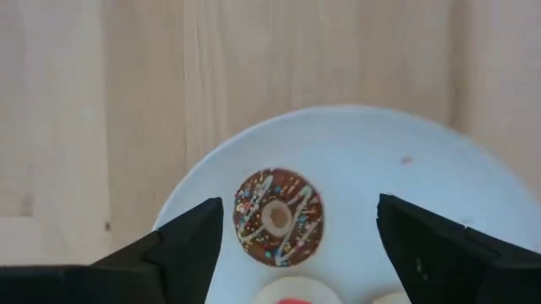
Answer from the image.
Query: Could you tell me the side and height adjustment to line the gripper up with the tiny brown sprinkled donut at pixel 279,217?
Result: 0.7 cm left / 1.3 cm down.
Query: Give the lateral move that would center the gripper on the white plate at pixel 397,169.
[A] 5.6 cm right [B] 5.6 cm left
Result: [A]
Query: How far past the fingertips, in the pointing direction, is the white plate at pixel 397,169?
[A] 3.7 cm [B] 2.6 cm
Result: [A]
